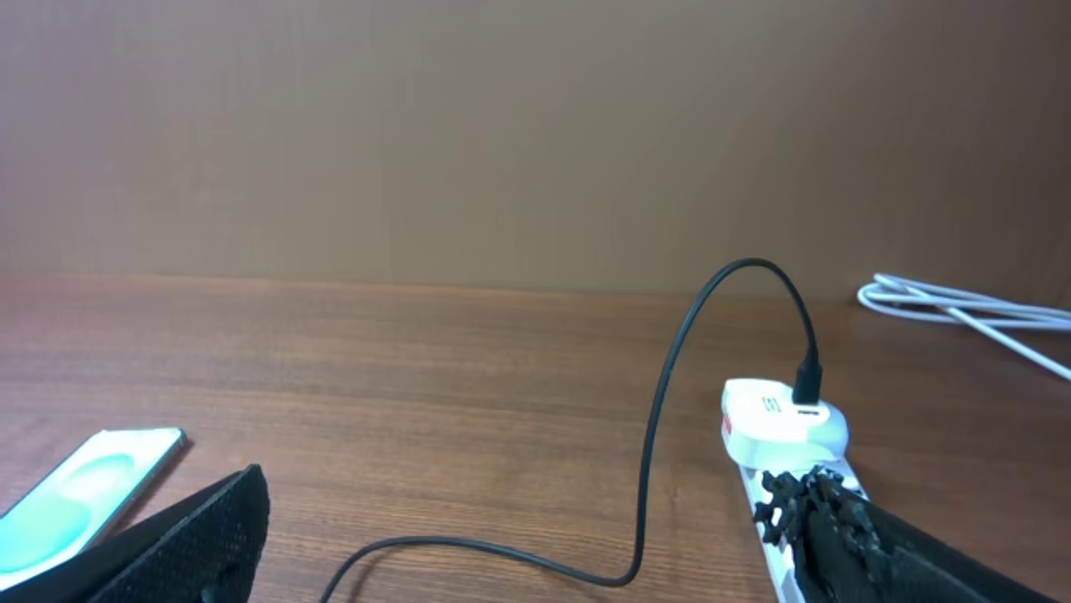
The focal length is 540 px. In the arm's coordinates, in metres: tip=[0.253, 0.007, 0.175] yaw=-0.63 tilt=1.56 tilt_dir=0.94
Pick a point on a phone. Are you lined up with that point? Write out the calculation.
Phone: pixel (69, 511)
Going straight down, the gripper lands: below the picture
Gap right in the picture ≈ -0.275 m
Gap up in the picture ≈ 0.165 m
Picture right, in the arm's axes = (cos(yaw), sin(yaw)) = (cos(-0.63), sin(-0.63)) = (0.808, -0.589)
Picture up, in the arm's axes = (-sin(yaw), cos(yaw)) = (0.589, 0.808)
Move = gap right × picture right + gap up × picture up = -0.275 × (0.808, -0.589) + 0.165 × (0.589, 0.808) = (-0.125, 0.295) m
Target = tip + move = (0.253, 0.007) + (-0.125, 0.295) = (0.128, 0.302) m
Distance to move = √((-0.125)² + 0.295²) = 0.320 m
Lined up (within 0.02 m)? 0.320 ≥ 0.02, so no
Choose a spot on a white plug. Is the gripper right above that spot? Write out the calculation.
White plug: pixel (782, 436)
Going straight down, the gripper lands: below the picture
Gap right in the picture ≈ 0.150 m
Gap up in the picture ≈ 0.187 m
Picture right, in the arm's axes = (cos(yaw), sin(yaw)) = (cos(-0.63), sin(-0.63)) = (0.808, -0.589)
Picture up, in the arm's axes = (-sin(yaw), cos(yaw)) = (0.589, 0.808)
Move = gap right × picture right + gap up × picture up = 0.150 × (0.808, -0.589) + 0.187 × (0.589, 0.808) = (0.231, 0.063) m
Target = tip + move = (0.253, 0.007) + (0.231, 0.063) = (0.484, 0.070) m
Distance to move = √(0.231² + 0.063²) = 0.239 m
Lined up (within 0.02 m)? 0.239 ≥ 0.02, so no
